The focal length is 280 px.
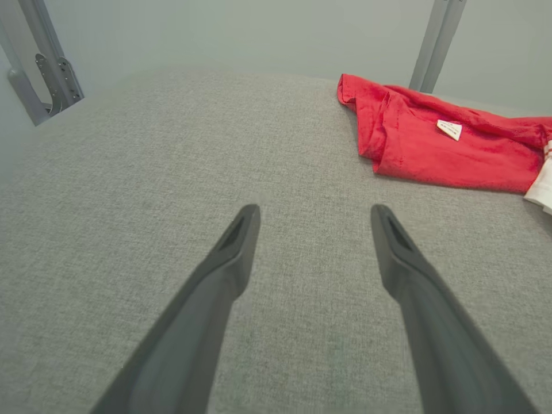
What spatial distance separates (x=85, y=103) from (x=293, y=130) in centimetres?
26.0

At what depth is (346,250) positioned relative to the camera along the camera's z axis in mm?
186

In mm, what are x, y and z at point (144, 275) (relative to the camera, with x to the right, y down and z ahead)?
(-79, 42, 180)

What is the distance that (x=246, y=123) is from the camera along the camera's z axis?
0.965 ft

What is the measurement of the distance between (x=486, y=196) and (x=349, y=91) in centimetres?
20.4

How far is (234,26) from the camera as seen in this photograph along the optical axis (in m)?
0.689

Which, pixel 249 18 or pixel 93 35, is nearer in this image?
pixel 249 18

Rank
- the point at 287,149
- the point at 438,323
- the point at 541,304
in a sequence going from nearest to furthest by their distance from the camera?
the point at 438,323 → the point at 541,304 → the point at 287,149

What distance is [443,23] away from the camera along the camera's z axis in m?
0.584

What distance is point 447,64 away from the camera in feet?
2.104

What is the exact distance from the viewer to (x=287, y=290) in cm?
17.0

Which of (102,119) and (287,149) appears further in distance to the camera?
(102,119)

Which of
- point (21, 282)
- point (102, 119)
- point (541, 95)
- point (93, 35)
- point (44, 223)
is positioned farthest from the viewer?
point (93, 35)

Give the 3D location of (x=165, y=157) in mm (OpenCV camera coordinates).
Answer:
(-96, -43, 253)

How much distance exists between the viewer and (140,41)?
0.765 meters

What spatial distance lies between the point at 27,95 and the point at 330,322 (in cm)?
96.0

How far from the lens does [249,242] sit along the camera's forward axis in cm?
9.1

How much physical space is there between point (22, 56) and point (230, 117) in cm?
81.9

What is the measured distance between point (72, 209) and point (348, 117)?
0.876 ft

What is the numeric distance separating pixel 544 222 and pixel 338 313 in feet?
0.601

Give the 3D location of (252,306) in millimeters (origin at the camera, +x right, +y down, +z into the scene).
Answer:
(-13, 57, 165)

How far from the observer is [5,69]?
69.7 centimetres
